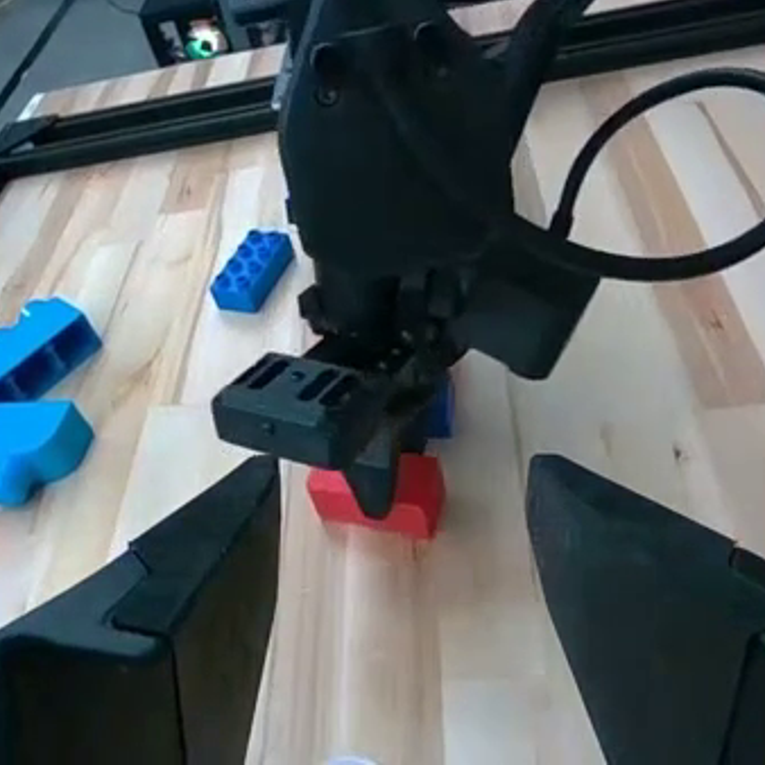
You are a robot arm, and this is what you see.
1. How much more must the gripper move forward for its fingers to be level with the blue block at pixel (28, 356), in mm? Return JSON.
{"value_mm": 351}
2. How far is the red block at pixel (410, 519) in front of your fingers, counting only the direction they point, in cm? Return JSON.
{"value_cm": 20.8}
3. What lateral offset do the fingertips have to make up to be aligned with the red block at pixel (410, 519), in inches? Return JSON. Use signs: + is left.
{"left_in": -1.0}
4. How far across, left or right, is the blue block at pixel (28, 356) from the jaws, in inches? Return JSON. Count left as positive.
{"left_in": 8.3}
